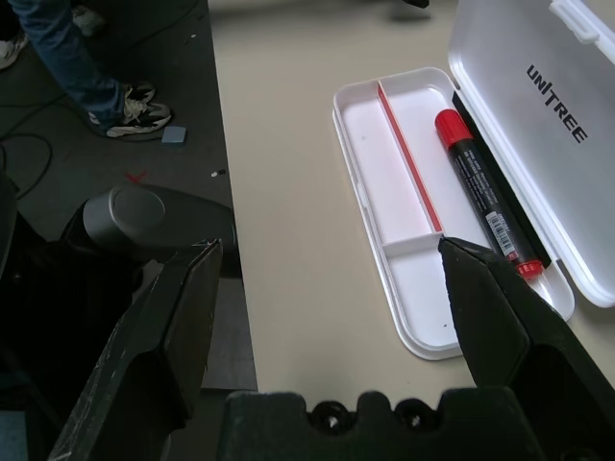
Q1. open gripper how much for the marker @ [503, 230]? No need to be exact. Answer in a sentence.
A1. A gripper closing on the marker @ [503, 230] needs an opening of about 16 millimetres.

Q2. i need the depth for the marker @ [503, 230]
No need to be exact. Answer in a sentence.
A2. The marker @ [503, 230] lies at roughly 205 millimetres from the camera.

